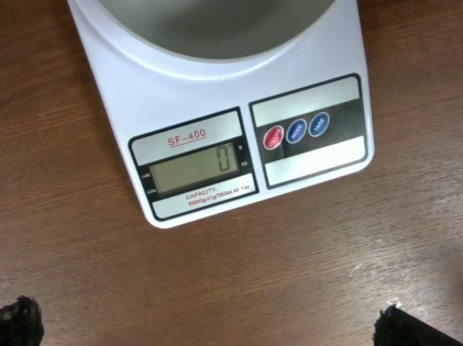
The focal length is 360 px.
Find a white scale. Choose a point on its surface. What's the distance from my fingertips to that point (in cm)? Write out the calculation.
Where the fingertips would meet: at (211, 324), depth ≈ 9.5 cm
White scale: at (240, 131), depth ≈ 21.3 cm
Forward = object depth − fingertip depth = 21.3 − 9.5 = 11.8 cm
Right of the fingertips ≈ 1.6 cm
Down from the fingertips ≈ -7.4 cm
Straight-line distance = √(forward² + right² + down²) = √(11.8² + 1.6² + (-7.4)²) = 14.0 cm
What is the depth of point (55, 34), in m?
0.210
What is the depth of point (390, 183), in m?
0.253
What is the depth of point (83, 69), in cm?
21.6
